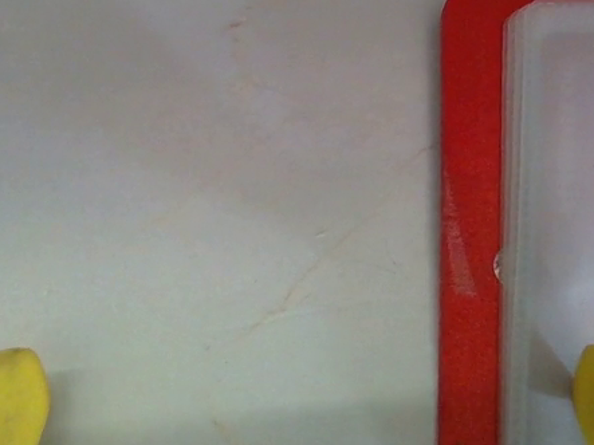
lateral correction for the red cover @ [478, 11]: Right.
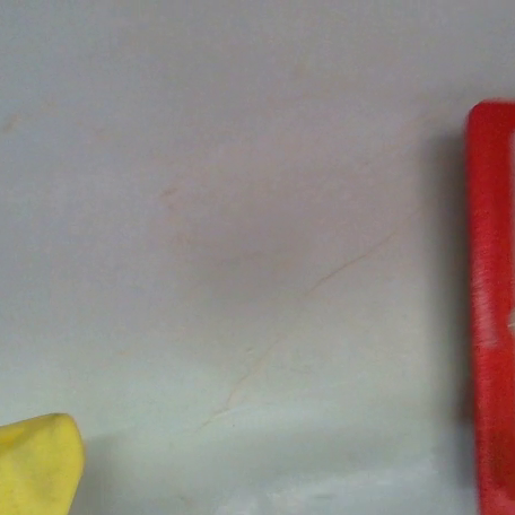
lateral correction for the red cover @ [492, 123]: Right.
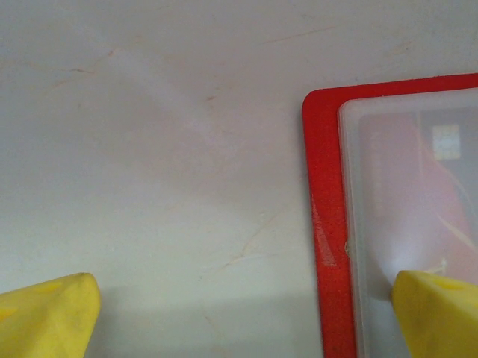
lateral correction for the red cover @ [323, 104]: Right.
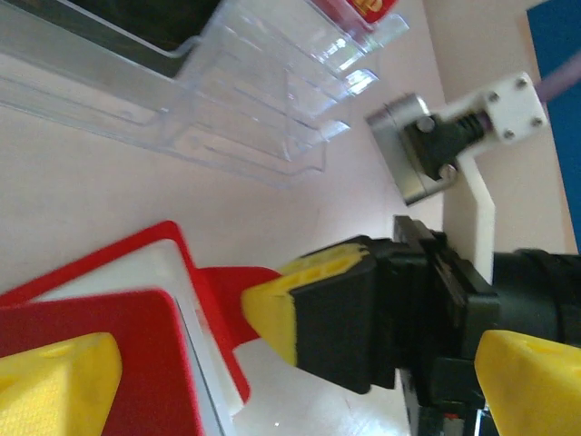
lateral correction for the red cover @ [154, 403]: Left.
